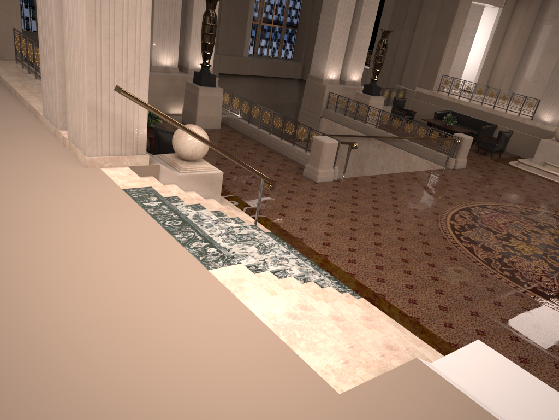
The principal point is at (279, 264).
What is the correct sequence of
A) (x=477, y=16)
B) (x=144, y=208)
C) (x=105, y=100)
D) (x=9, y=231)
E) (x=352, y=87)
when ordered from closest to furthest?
(x=9, y=231) → (x=144, y=208) → (x=105, y=100) → (x=352, y=87) → (x=477, y=16)

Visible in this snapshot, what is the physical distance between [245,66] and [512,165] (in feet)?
39.1

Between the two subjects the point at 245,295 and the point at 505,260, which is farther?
the point at 505,260

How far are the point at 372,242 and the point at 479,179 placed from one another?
19.6ft

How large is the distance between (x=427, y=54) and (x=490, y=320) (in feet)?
48.0

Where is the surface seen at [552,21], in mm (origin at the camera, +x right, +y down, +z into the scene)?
(10870, -9697, 19172)

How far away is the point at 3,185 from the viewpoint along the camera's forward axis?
465cm

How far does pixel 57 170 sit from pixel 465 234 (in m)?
6.53

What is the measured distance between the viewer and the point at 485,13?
19450mm

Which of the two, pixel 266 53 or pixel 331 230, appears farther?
pixel 266 53

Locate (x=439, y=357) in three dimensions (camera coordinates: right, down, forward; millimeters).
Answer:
(1594, 923, 4800)

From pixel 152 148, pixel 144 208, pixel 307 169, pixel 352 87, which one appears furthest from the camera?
pixel 352 87

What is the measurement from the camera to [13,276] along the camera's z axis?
133 inches

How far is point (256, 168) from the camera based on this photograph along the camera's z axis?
9.67m

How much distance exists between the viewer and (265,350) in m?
3.14

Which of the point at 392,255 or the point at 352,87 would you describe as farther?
the point at 352,87

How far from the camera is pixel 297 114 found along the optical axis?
24141 millimetres

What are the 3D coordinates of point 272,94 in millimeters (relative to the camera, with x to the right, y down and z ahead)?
(-325, -8096, 22889)

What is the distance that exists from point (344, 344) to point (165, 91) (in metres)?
10.3

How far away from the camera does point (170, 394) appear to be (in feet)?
8.74

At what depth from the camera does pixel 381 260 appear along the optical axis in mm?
6890

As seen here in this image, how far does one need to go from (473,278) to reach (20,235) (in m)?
5.73

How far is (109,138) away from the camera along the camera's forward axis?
5.45 m
